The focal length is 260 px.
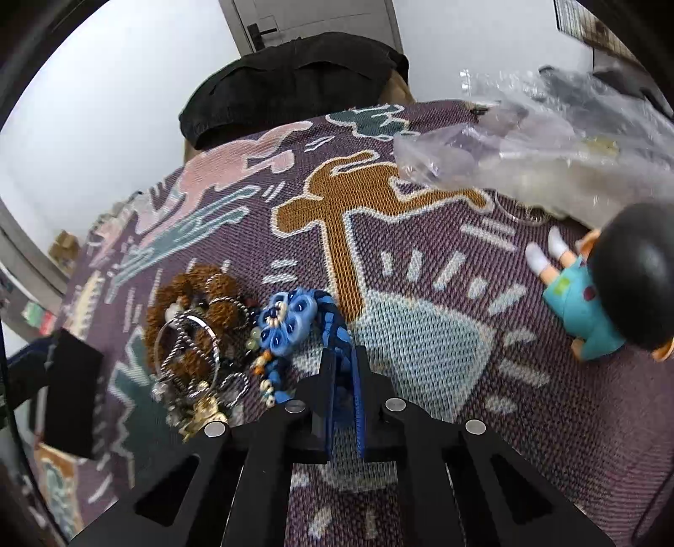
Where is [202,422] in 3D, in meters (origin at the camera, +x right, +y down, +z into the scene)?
(-0.077, 0.074, 0.116)

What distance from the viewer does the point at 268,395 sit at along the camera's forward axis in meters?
0.115

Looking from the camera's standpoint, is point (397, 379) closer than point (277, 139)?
Yes

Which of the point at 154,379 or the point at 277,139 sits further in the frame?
the point at 277,139

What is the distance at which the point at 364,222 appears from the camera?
0.588 feet

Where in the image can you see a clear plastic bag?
(527, 156)

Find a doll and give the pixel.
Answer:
(611, 295)

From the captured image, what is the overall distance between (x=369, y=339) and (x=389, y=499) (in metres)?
0.081

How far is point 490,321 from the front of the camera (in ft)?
0.391

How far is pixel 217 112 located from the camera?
0.380 meters

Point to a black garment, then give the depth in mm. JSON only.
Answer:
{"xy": [295, 84], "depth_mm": 378}

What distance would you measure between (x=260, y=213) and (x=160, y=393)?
0.165 m

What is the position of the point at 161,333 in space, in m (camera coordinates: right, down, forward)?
(-0.128, 0.031, 0.152)

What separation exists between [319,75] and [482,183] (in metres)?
0.428

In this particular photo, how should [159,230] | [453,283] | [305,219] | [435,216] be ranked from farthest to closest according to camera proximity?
1. [159,230]
2. [305,219]
3. [435,216]
4. [453,283]

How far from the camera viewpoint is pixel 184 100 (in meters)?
0.986

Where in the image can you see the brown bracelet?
(198,295)

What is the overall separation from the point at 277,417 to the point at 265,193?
22.1 cm

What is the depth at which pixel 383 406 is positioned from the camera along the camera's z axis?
0.077 metres

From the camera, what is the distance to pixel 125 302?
20.7 centimetres

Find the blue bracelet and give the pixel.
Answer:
(291, 320)

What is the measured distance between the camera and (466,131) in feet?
0.551
